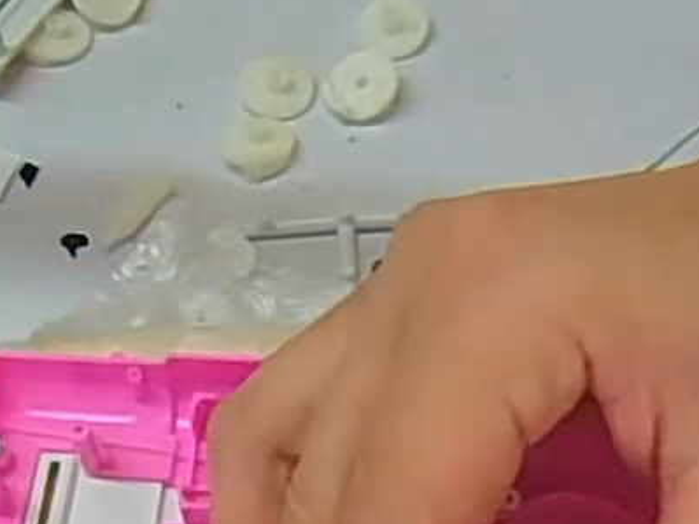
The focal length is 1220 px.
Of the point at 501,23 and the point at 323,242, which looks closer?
the point at 323,242

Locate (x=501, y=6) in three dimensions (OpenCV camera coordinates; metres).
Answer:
(0.049, -0.084, 0.406)

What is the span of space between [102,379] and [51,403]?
14 millimetres

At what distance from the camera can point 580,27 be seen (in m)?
0.403

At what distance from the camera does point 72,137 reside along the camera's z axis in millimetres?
378

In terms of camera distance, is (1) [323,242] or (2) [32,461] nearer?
(2) [32,461]

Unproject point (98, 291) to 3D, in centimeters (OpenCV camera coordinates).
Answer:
(-6.9, 0.8, 33.3)

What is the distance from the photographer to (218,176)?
14.27 inches

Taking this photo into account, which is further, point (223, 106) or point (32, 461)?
point (223, 106)

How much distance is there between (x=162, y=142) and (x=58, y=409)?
120mm

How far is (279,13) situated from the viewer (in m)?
0.406

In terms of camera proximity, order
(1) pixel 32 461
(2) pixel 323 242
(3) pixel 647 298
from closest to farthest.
1. (3) pixel 647 298
2. (1) pixel 32 461
3. (2) pixel 323 242

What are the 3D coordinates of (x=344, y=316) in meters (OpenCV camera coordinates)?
(-0.001, 0.009, 0.209)

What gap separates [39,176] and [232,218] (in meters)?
0.065

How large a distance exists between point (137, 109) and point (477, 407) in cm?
23.6

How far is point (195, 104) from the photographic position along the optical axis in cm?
38.4

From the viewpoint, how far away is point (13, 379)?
27.7 centimetres

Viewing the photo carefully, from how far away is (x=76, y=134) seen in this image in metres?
0.379

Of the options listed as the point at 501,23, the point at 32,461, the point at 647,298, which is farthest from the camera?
the point at 501,23

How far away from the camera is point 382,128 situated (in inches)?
14.92

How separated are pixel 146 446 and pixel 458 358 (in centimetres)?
12.0

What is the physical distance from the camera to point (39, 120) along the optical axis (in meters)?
0.382

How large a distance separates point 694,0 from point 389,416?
27.0 centimetres
